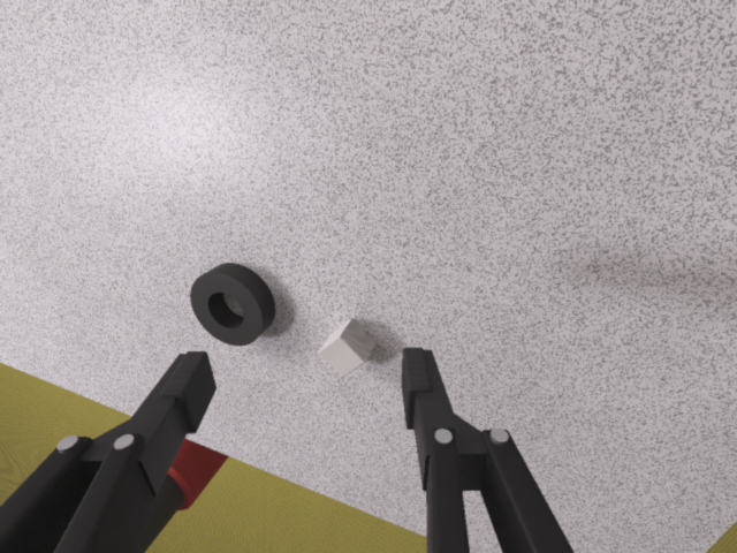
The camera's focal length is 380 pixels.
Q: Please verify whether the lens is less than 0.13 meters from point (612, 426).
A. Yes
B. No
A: B. No
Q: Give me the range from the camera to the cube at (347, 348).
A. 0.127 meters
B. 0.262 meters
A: B. 0.262 meters
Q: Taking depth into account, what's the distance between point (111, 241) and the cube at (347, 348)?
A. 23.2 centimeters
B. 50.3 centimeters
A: A. 23.2 centimeters
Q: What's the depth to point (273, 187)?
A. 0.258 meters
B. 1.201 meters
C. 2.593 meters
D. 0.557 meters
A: A. 0.258 meters
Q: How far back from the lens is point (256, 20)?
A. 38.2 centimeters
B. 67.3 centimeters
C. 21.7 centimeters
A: C. 21.7 centimeters
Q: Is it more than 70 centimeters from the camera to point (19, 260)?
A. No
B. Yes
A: A. No
